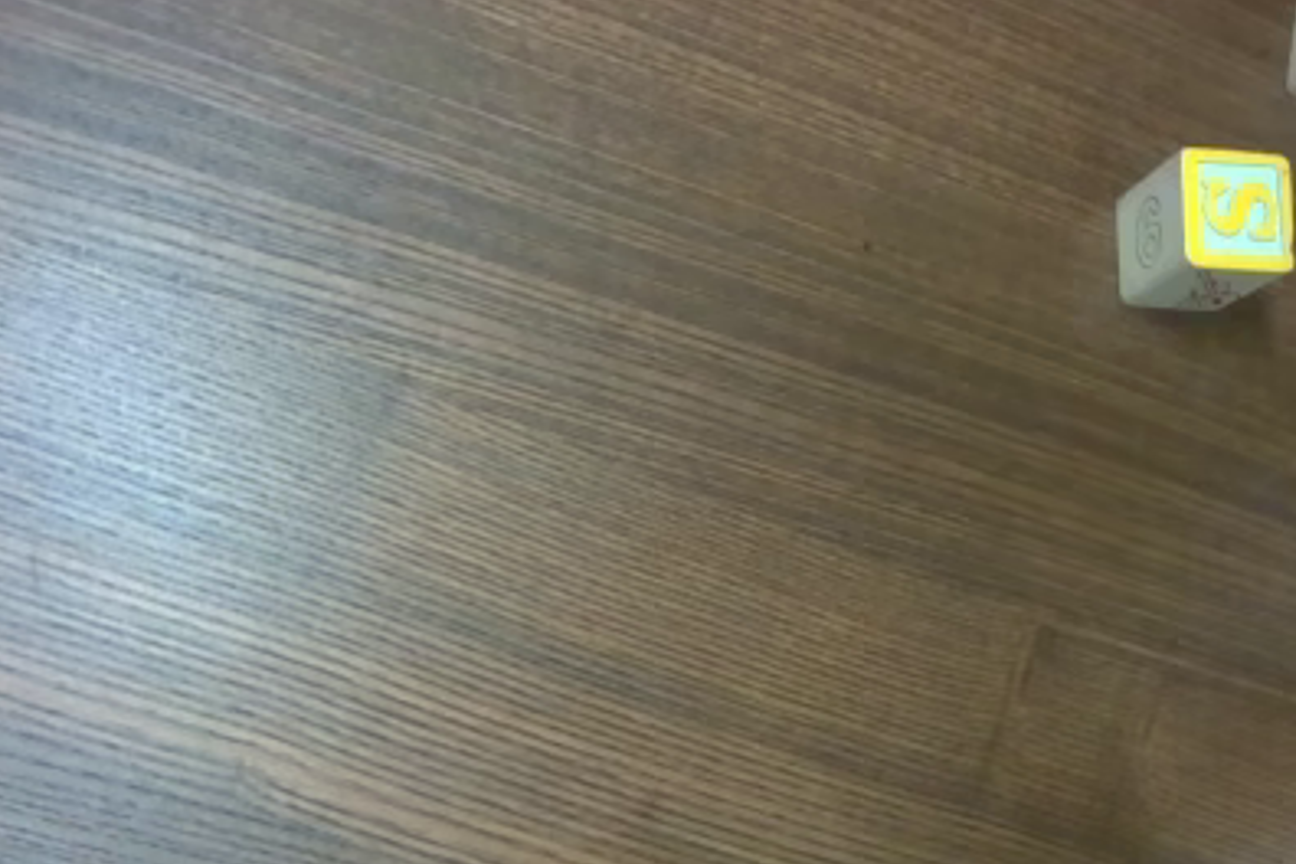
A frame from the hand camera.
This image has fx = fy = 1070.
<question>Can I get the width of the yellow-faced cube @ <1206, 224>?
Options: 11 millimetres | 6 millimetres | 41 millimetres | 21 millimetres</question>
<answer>41 millimetres</answer>
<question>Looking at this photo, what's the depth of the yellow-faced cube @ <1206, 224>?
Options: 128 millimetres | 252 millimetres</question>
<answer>252 millimetres</answer>
